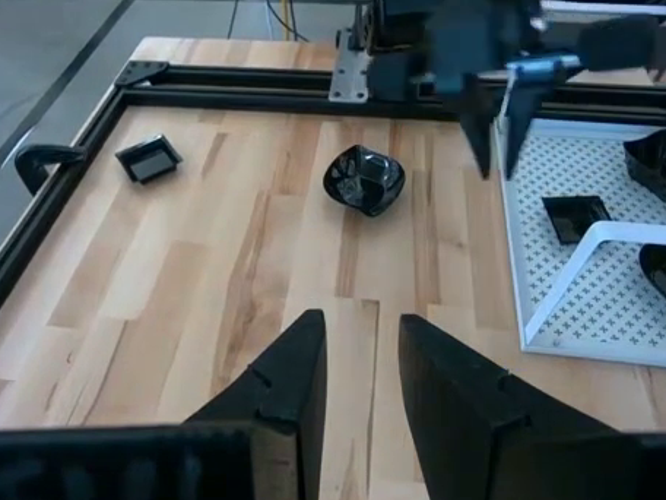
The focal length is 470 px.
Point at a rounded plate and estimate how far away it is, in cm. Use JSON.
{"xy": [362, 179], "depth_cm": 51.5}
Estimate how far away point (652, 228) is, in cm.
28.9
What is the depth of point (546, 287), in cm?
44.8
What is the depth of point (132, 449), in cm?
3.6
